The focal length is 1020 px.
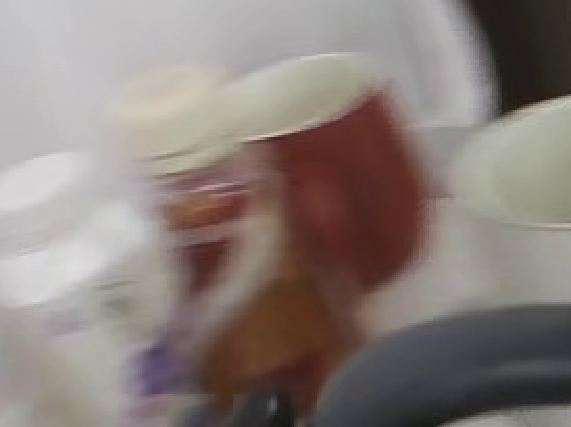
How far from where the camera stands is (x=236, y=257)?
0.275 metres

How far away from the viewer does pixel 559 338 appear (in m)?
0.092

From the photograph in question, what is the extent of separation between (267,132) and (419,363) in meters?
0.367

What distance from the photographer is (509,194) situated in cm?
33.9

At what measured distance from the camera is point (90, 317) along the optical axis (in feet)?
1.131

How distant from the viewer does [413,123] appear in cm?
58.3

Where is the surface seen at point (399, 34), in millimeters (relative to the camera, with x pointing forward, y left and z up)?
(562, -63, 99)

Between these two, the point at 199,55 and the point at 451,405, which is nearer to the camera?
the point at 451,405

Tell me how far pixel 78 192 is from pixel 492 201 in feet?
0.452

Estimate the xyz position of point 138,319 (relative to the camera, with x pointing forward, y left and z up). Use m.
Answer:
(0.354, 0.051, -0.037)

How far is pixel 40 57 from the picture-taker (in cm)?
43.8

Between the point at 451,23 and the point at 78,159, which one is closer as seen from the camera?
the point at 78,159

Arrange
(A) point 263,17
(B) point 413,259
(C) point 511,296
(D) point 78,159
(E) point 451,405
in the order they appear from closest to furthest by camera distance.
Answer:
(E) point 451,405 → (C) point 511,296 → (D) point 78,159 → (B) point 413,259 → (A) point 263,17

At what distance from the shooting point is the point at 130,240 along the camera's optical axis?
350 mm

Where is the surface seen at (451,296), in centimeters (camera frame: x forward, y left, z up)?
(42.3, -6.9, -3.4)

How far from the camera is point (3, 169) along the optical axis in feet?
1.438

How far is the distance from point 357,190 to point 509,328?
1.076ft

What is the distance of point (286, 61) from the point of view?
519 mm

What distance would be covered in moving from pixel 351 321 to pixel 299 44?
256 mm

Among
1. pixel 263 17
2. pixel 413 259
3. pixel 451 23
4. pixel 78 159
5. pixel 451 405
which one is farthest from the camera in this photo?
pixel 451 23

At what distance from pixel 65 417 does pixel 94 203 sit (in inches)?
3.20

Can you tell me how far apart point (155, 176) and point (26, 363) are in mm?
220
